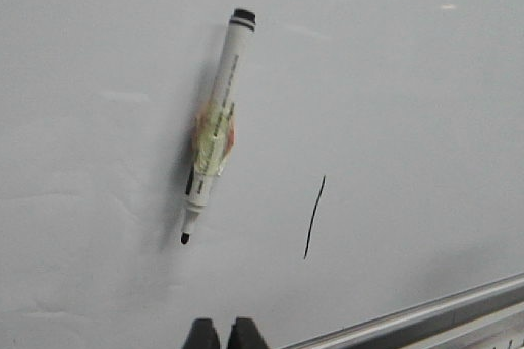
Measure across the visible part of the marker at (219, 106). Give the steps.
True size ≈ 12.5 cm
Endpoints: (197, 217), (239, 9)
Size in pixels = √((239 - 197)² + (217 - 9)²) = 212 px
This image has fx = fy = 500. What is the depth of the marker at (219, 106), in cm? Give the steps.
Distance = focal length · true size / size in pixels = 500 · 12.5 / 212 = 29.5 cm
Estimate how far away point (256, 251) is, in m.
0.360
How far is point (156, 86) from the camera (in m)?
0.280
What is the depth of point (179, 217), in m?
0.313
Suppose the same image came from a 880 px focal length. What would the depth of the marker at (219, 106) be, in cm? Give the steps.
Distance = focal length · true size / size in pixels = 880 · 12.5 / 212 = 51.9 cm
